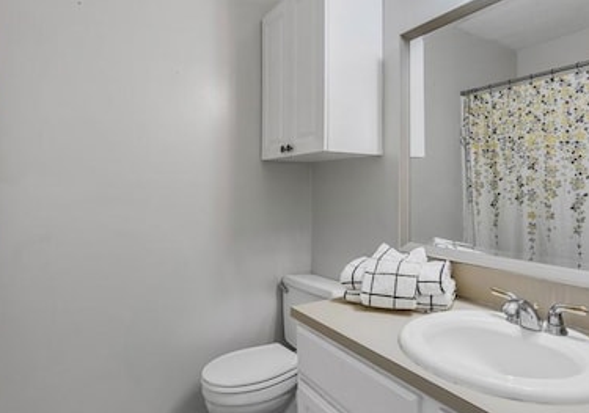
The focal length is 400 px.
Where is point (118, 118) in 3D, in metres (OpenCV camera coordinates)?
(-0.74, -0.38, 1.90)

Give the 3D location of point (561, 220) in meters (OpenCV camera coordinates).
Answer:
(0.78, 0.04, 1.06)

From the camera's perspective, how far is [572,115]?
1.01m

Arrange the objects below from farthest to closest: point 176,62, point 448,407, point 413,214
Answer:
point 176,62, point 413,214, point 448,407

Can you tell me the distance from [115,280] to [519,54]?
5.97 feet

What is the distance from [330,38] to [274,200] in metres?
0.91

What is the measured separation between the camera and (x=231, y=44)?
83.2 inches

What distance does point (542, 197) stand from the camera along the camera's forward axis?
111 centimetres

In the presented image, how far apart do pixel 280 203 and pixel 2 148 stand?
3.81 feet

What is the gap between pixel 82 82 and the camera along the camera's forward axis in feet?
6.03

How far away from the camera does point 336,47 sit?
165cm

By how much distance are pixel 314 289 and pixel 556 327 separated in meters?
1.14

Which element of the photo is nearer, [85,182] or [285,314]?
[85,182]

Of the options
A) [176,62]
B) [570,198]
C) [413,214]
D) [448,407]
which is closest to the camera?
[448,407]

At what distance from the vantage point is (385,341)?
3.38 feet

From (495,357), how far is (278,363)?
3.30 ft

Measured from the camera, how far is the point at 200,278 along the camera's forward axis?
206cm

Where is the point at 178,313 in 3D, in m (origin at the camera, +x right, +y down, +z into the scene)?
(-0.52, 0.50, 2.02)

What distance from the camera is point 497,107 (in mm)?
1228

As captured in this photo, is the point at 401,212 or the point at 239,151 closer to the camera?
the point at 401,212

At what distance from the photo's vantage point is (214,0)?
2.07 m

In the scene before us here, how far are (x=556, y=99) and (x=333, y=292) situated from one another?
3.78 ft
